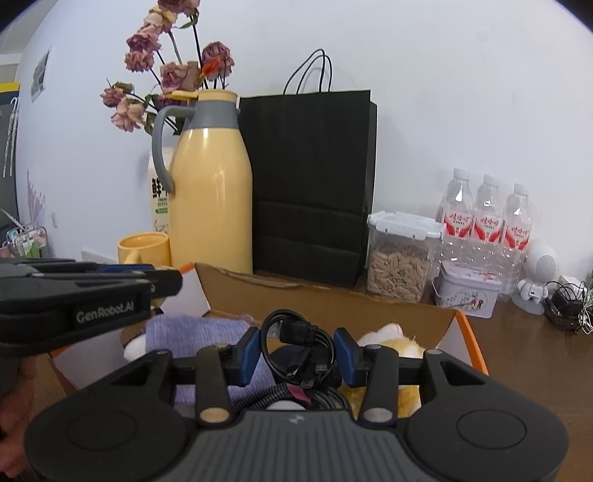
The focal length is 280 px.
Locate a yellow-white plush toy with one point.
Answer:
(394, 340)

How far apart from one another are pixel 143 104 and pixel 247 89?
235 millimetres

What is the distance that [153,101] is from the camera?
0.50 meters

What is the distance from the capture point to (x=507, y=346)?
0.29 m

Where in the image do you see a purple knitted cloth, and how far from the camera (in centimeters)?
(193, 328), 22.0 centimeters

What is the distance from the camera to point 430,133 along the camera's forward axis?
0.46 metres

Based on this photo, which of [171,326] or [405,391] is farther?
[171,326]

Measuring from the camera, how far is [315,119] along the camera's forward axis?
1.406ft

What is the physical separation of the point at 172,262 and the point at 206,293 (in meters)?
0.12

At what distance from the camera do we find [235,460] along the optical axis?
3.8cm

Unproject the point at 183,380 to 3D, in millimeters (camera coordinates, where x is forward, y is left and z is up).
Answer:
(84, 40, -48)

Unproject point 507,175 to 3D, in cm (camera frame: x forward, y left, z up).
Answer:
(40.9, -40.1, 13.7)

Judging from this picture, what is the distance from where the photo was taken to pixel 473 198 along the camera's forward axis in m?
0.43

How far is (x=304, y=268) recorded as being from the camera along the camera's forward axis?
0.49 metres

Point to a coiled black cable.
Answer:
(297, 343)

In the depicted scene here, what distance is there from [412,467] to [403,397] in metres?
0.12

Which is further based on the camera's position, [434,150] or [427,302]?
[434,150]

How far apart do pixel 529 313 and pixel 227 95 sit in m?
0.64

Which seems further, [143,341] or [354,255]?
[354,255]

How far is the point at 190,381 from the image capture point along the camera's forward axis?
0.277ft
